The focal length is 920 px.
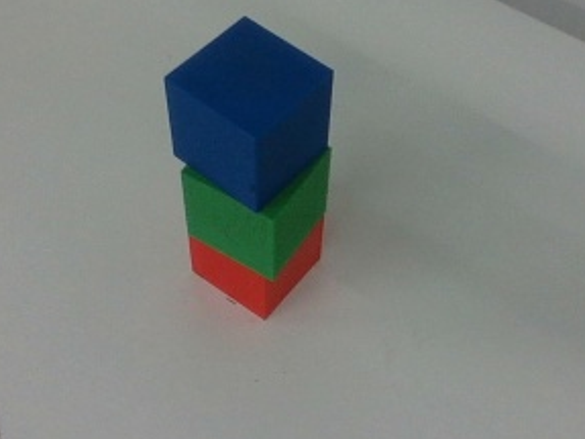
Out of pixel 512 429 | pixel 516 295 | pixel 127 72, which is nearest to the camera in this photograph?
pixel 512 429

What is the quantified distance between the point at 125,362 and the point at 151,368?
0.014m

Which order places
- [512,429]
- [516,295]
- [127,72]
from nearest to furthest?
1. [512,429]
2. [516,295]
3. [127,72]

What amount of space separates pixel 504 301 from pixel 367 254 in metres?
0.077

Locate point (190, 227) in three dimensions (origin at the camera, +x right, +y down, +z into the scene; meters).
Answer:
(-0.051, 0.004, 0.458)

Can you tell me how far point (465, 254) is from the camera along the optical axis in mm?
511

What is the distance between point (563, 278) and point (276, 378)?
0.170 metres

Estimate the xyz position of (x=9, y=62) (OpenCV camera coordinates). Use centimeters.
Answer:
(-17.5, -9.7, 57.3)

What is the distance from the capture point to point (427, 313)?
487mm

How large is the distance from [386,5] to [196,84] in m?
0.279

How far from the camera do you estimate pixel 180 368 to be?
46.2 centimetres

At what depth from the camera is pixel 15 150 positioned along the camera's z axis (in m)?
0.535

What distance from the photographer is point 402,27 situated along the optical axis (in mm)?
612

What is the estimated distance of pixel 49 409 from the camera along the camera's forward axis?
1.468 feet

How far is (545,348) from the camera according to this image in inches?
18.88

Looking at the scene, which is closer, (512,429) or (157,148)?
(512,429)

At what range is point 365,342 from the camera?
0.476m

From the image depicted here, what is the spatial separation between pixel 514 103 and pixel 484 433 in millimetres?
225

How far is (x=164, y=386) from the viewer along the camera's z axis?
0.456 m

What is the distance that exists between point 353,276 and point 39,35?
0.851ft

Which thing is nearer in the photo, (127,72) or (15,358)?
(15,358)

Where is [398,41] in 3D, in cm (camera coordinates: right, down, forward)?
(7.0, -11.7, 60.4)

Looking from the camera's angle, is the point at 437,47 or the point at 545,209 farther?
the point at 437,47
